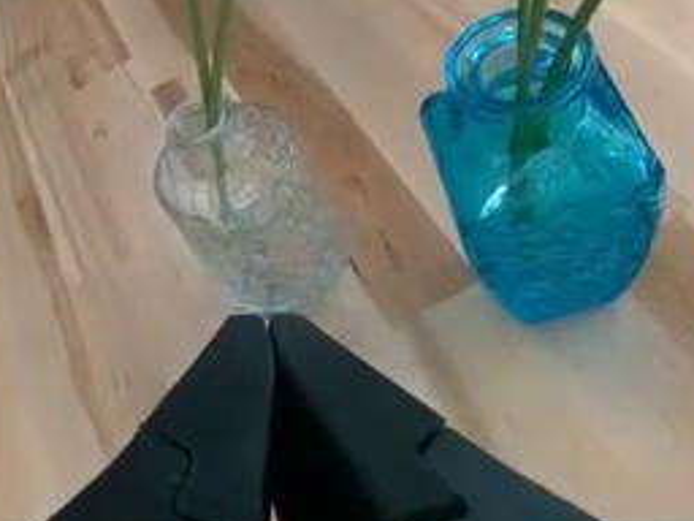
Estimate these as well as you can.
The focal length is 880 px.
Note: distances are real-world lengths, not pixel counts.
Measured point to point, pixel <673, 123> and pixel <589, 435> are 15.2 cm apart.
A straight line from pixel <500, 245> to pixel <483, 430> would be 8.4 cm long.
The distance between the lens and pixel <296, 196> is 36.2 cm.
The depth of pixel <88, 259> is 46.0 cm.
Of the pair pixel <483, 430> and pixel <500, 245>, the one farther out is pixel <483, 430>.
